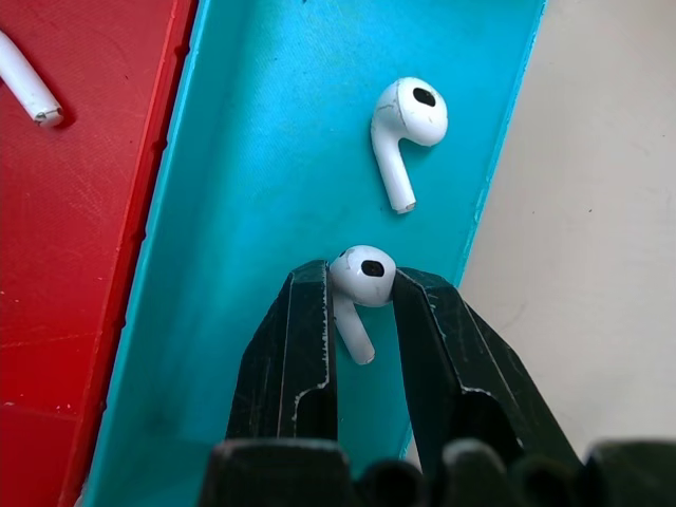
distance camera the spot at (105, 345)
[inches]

~3.3 inches

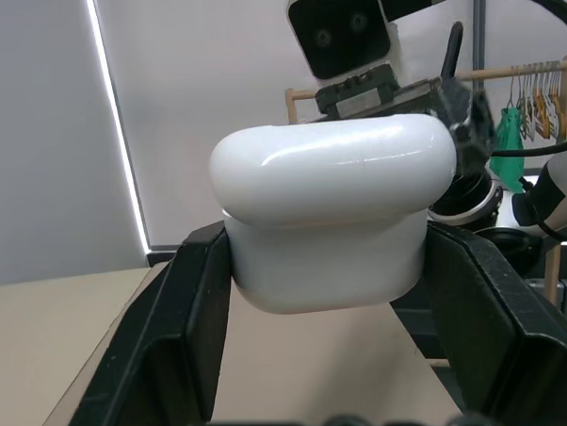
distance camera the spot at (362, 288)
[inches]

~3.6 inches

